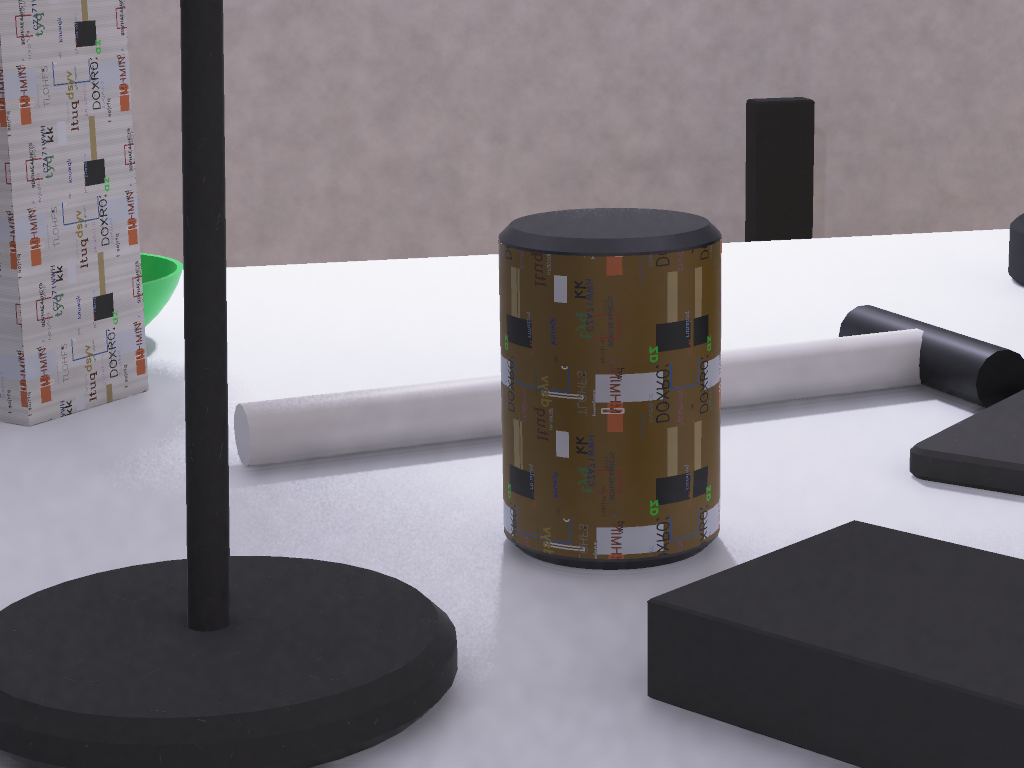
the can located at x=611, y=385 distance to camera:
65.4 centimeters.
the hammer located at x=744, y=383 distance to camera:
86.7 centimeters.
the spot at pixel x=0, y=39 distance to camera:
83.3 centimeters.
the spot at pixel x=291, y=233 distance to camera:
403.6 centimeters.
the spot at pixel x=102, y=256 distance to camera:
89.7 centimeters.
the spot at pixel x=351, y=334 distance to camera:
104.7 centimeters.
z offset the spot at pixel x=983, y=274 from the spot at pixel x=799, y=643:
65.6 centimeters.
